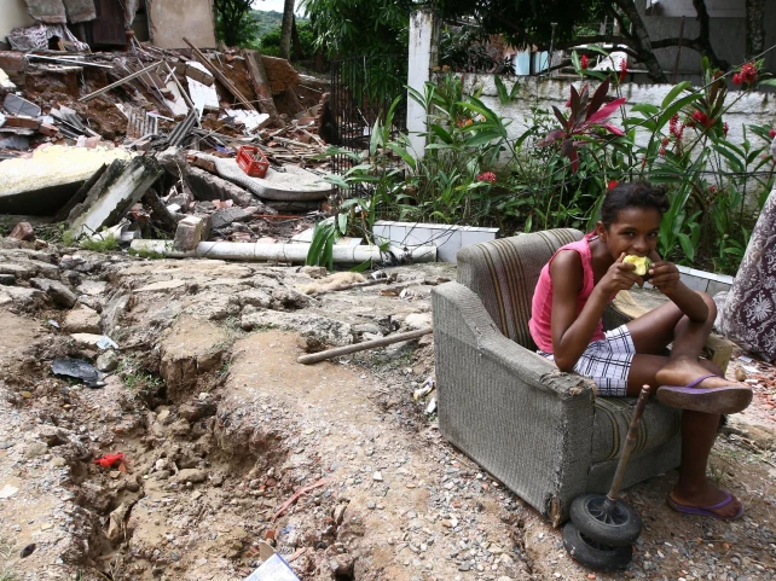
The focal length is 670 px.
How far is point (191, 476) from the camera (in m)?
3.04
